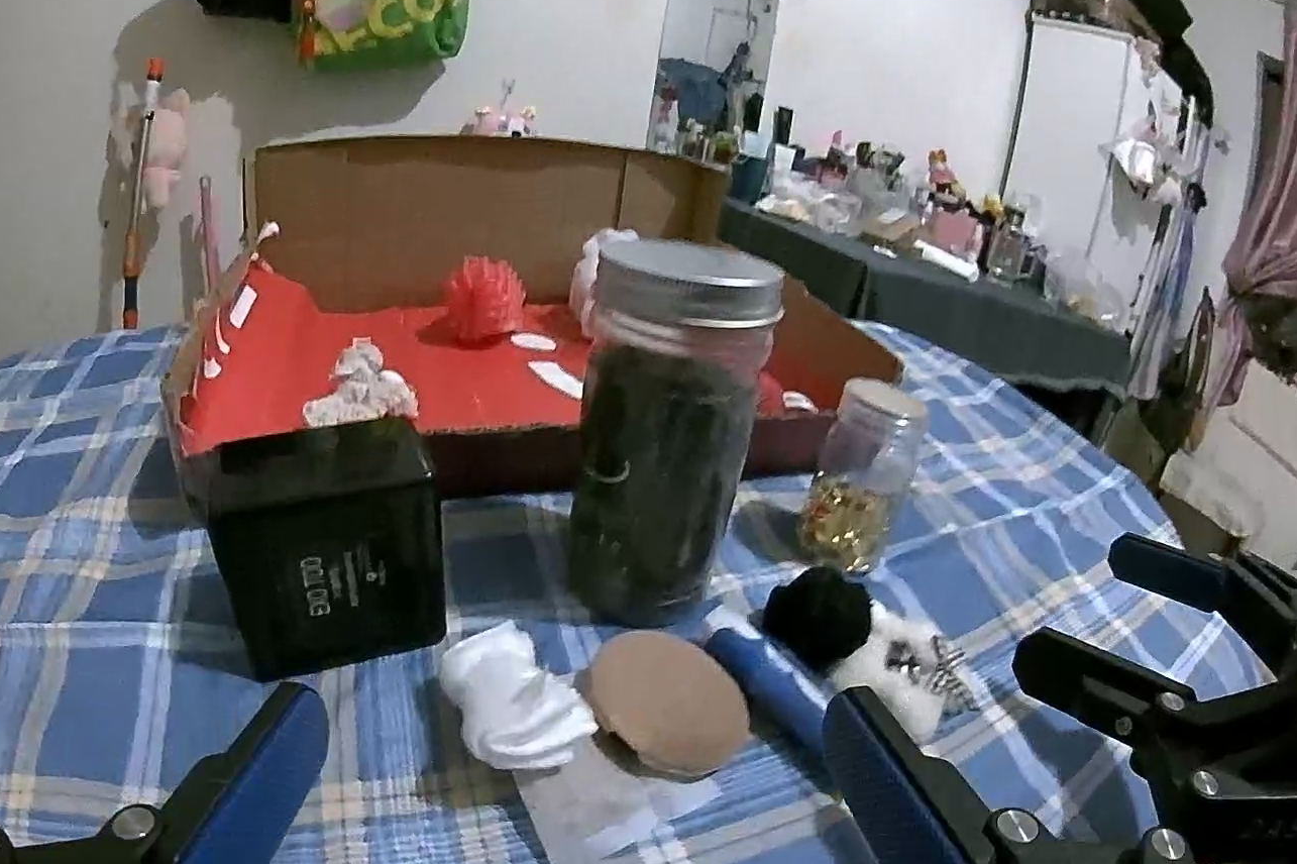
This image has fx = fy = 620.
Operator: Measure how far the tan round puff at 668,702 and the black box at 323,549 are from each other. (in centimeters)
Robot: 11.0 centimetres.
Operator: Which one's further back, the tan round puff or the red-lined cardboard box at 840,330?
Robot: The red-lined cardboard box.
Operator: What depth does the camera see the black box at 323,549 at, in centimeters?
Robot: 16.8 centimetres.
